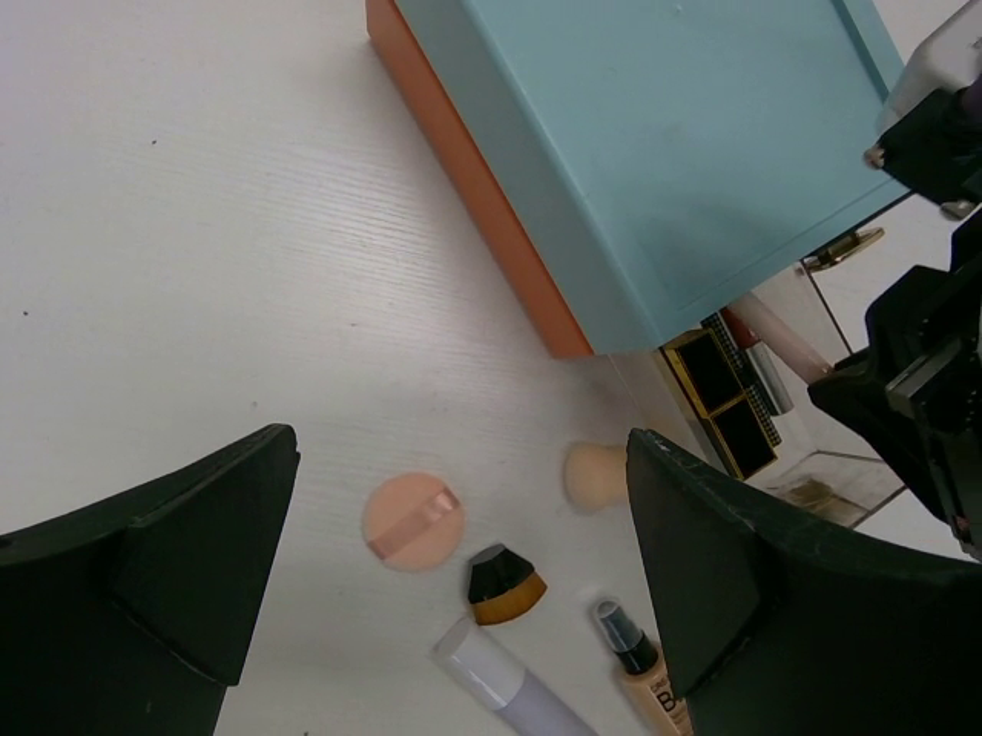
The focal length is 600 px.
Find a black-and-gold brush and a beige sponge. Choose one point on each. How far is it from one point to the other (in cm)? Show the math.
Black-and-gold brush: at (505, 588), depth ~ 35.3 cm
Beige sponge: at (589, 477), depth ~ 37.1 cm
Offset in the image plane ~ 8.1 cm
Depth offset = 37.1 - 35.3 = 1.8 cm
Distance = sqrt(offset in the image plane**2 + depth offset**2) = sqrt(8.1**2 + 1.8**2) = 8.3 cm
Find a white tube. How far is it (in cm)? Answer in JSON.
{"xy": [497, 684], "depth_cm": 34.7}
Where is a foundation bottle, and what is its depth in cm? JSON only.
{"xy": [645, 689], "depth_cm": 35.5}
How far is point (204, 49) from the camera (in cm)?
35.2
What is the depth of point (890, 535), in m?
0.420
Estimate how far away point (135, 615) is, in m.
0.083
